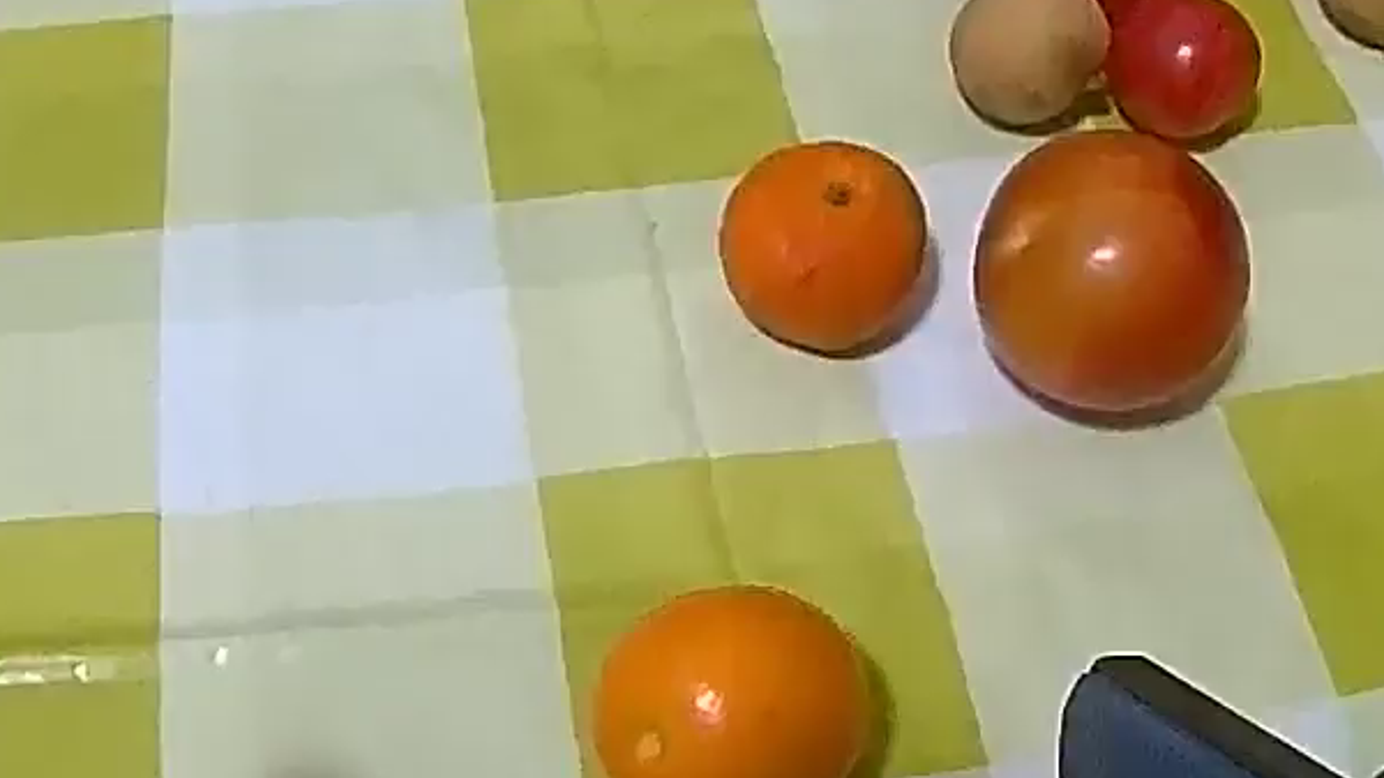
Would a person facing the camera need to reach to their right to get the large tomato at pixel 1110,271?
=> no
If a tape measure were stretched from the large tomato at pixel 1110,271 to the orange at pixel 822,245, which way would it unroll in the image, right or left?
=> left
